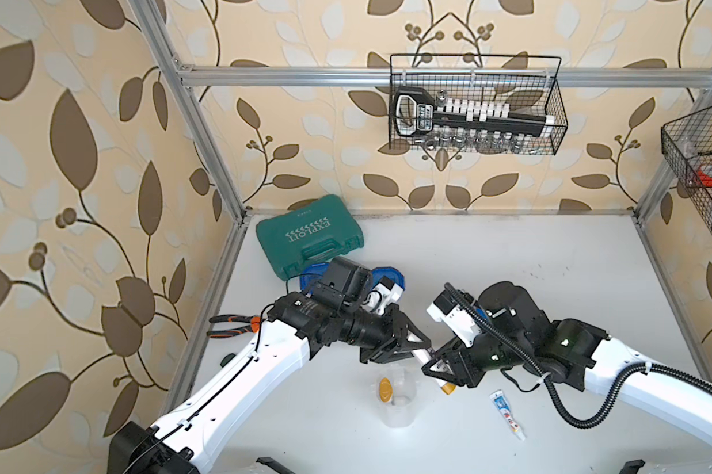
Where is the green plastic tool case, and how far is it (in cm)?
(288, 243), 110.9 cm
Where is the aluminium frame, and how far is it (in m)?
(188, 83), 0.955 m
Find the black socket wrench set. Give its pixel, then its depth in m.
(438, 117), 0.864 m
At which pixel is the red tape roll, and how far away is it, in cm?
(710, 174), 82.6 cm
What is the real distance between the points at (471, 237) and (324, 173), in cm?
45.8
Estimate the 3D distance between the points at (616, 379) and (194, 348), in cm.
93.4
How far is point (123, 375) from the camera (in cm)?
80.6
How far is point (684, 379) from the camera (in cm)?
48.1
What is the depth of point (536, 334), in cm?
58.3
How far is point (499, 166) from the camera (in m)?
1.150
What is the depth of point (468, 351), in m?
0.657
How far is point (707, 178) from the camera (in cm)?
82.8
